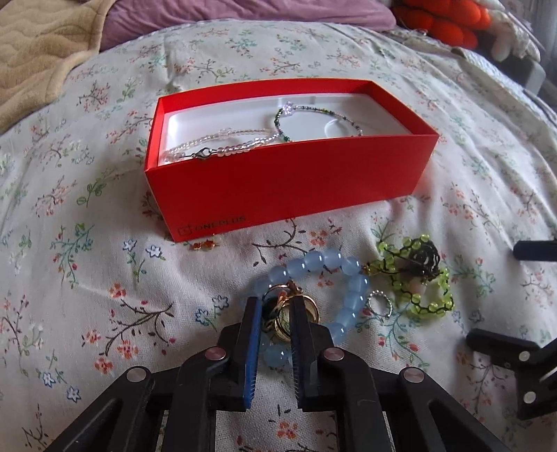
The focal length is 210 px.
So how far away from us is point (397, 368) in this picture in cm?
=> 10.9 cm.
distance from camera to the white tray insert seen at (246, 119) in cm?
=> 16.8 cm.
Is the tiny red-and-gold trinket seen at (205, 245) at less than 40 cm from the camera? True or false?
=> True.
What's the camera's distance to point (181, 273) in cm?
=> 13.6 cm.
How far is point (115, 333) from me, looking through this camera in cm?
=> 10.9 cm.
